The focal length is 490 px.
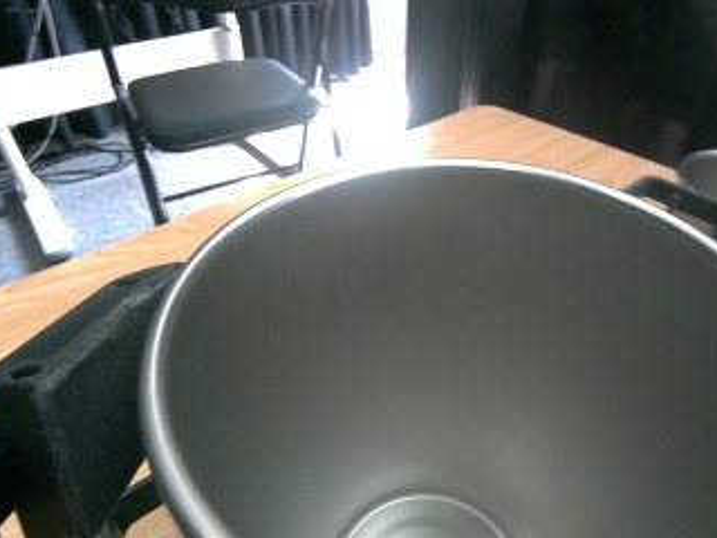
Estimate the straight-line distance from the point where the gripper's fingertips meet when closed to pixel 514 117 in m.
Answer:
0.464

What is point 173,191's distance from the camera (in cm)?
161.8

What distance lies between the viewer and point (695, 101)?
3.513 ft

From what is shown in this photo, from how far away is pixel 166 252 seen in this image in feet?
1.142

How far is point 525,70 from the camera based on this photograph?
143.2cm

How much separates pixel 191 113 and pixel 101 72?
0.740 m

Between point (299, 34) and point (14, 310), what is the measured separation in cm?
211.4

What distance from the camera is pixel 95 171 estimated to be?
5.675 ft

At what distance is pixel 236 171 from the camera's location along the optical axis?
67.49 inches

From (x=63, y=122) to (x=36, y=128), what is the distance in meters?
0.086

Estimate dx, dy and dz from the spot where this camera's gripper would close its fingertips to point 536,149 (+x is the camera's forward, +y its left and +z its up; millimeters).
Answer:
(343, -155, 122)

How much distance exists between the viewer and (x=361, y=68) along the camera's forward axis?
2377 mm

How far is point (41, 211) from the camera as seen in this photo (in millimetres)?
1492

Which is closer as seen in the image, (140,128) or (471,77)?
(140,128)

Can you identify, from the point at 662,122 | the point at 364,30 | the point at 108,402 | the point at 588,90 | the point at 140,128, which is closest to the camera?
the point at 108,402

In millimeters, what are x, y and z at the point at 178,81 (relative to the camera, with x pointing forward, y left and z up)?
(1120, 409, 426)

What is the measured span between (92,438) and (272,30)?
2.227 m

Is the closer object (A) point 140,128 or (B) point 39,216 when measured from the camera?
(A) point 140,128

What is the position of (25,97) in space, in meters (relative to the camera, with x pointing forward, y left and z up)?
(1.423, 0.951, 0.491)

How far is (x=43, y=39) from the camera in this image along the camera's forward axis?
5.138 ft

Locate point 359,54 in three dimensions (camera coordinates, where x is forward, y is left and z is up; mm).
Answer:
(2331, -7, 1026)

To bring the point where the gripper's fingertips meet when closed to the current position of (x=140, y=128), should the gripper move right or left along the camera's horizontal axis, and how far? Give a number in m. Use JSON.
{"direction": "left", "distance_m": 0.444}

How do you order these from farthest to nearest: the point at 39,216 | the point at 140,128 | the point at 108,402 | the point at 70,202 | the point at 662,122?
1. the point at 70,202
2. the point at 39,216
3. the point at 662,122
4. the point at 140,128
5. the point at 108,402

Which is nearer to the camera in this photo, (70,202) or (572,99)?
(572,99)

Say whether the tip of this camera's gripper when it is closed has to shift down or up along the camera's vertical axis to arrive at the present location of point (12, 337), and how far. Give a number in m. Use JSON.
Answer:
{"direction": "down", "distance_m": 0.032}

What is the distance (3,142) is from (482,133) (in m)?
1.506

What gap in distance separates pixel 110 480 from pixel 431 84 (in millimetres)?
1475
